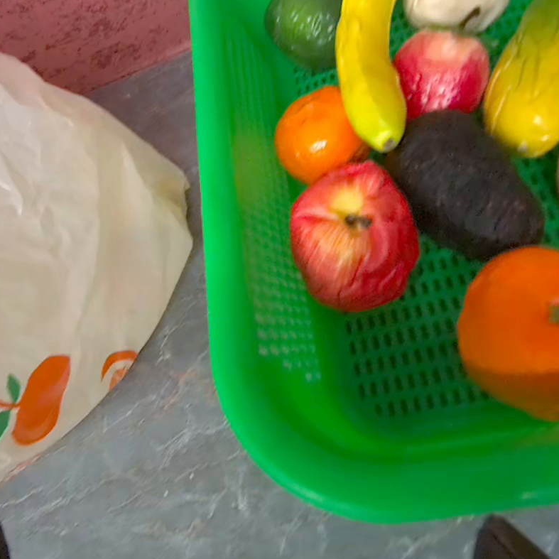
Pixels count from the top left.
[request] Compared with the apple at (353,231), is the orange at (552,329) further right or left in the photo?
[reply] right
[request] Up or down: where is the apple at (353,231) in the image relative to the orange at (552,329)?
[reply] up
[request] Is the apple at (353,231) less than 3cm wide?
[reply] no
